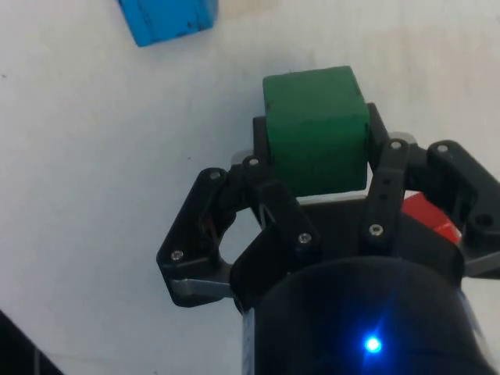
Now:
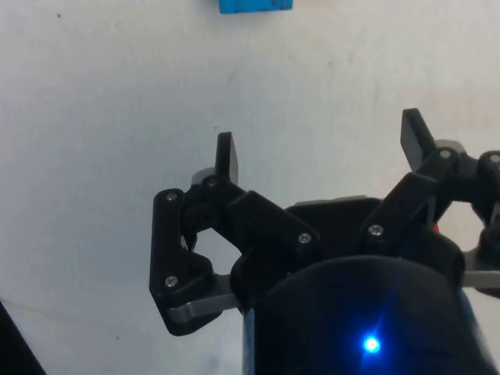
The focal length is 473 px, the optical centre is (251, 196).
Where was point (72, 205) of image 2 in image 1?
[74, 255]
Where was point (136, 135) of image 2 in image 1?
[112, 179]
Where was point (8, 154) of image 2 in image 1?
[1, 217]
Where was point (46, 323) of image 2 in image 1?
[88, 366]
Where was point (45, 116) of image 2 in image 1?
[22, 176]
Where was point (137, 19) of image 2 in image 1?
[76, 66]
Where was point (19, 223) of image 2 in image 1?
[32, 278]
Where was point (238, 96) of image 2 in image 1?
[201, 122]
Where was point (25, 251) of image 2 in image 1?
[46, 303]
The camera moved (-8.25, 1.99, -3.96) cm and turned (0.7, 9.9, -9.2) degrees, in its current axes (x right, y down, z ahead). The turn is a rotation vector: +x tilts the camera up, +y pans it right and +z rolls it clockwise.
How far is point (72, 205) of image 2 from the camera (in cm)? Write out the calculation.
In image 1: (74, 255)
Lens distortion: small
Corrected for the turn = (74, 255) rotated by (-0.7, -9.9, 9.2) degrees = (-35, 228)
Shift in x = -35 - 72 = -107 px
Pixels from centre = -35 - 251 = -286 px
Depth = (focal length * move right - pixels from centre * move ahead) / shift = (473 * (-8.25) - (-286) * (-3.96)) / (-107) = (-3902.25 - 1132.56) / (-107) = -5034.81 / (-107) = 47.1 cm
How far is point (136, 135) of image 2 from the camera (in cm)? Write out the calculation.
In image 1: (112, 179)
Lens distortion: small
Corrected for the turn = (112, 179) rotated by (-0.7, -9.9, 9.2) degrees = (22, 153)
Shift in x = 22 - 136 = -114 px
Pixels from centre = 22 - 251 = -229 px
Depth = (focal length * move right - pixels from centre * move ahead) / shift = (473 * (-8.25) - (-229) * (-3.96)) / (-114) = (-3902.25 - 906.84) / (-114) = -4809.09 / (-114) = 42.2 cm
